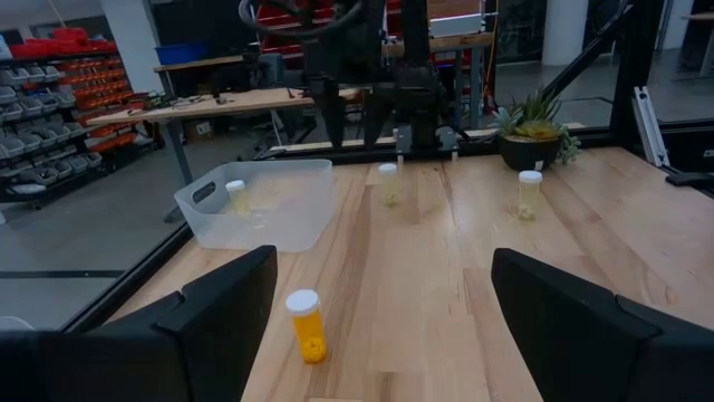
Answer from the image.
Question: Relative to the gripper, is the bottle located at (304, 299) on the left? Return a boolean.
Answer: true

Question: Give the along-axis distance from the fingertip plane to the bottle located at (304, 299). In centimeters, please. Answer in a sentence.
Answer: Measured along the approach axis, the fingertips are short of the bottle located at (304, 299) by 14.7 cm.

